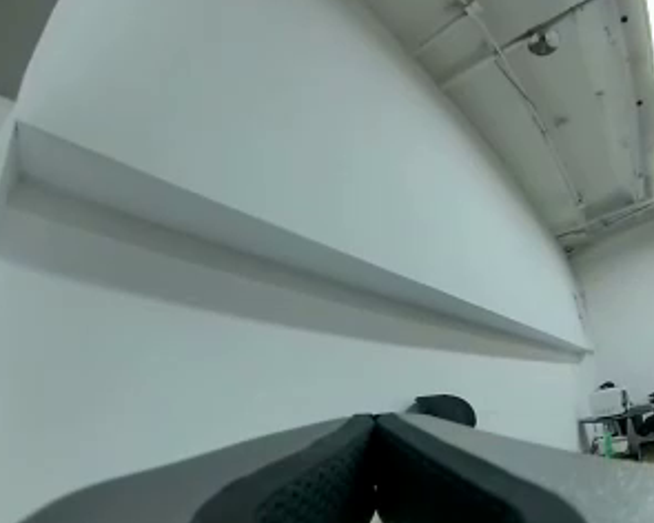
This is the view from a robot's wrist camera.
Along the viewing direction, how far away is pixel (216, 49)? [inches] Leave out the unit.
27.3

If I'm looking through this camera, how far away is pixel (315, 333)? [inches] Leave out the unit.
33.4

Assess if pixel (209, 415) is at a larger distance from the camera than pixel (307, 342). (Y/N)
N

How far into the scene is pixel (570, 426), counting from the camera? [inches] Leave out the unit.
96.0

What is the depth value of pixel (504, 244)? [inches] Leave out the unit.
71.9

